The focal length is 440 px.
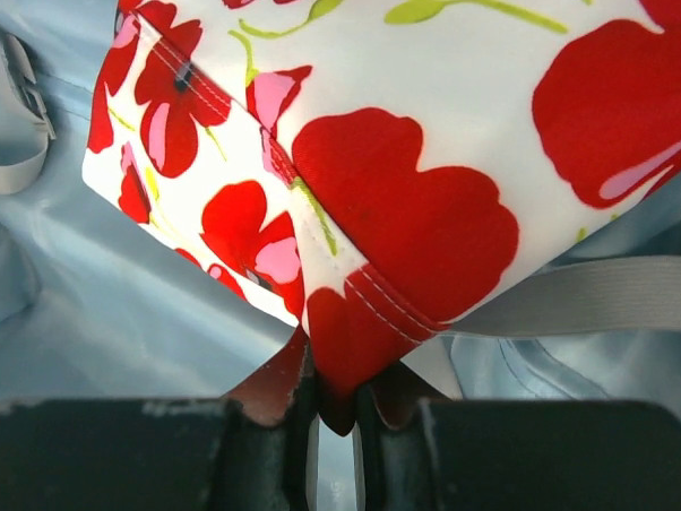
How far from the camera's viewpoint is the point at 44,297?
1.123 ft

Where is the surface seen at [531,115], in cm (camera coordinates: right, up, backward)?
(4.1, 3.0, -9.5)

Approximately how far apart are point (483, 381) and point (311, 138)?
5.07 inches

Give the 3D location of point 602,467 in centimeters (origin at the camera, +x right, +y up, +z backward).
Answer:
(1.8, -1.5, -3.0)

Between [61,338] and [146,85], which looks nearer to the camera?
[146,85]

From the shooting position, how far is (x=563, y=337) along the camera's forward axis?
149 mm

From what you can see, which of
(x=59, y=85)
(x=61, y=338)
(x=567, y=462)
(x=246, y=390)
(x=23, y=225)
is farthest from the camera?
(x=61, y=338)

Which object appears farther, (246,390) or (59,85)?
(59,85)

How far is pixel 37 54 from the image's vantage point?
25.4 centimetres

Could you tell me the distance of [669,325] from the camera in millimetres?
119

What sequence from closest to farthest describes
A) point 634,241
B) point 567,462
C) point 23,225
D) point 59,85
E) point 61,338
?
point 567,462 → point 634,241 → point 59,85 → point 23,225 → point 61,338

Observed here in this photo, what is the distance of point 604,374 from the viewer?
0.146 meters

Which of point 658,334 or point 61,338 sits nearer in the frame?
point 658,334

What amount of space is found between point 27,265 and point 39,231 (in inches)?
2.23

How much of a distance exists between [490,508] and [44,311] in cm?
40.2

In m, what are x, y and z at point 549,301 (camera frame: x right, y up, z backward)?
(0.067, -0.015, -0.141)

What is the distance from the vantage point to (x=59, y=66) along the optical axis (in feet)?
0.828

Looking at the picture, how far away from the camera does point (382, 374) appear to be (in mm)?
90

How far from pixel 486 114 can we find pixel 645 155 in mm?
36

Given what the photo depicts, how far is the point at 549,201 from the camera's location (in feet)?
0.317

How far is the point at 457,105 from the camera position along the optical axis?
3.81 inches

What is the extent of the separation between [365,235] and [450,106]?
0.034 m

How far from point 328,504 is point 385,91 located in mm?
249
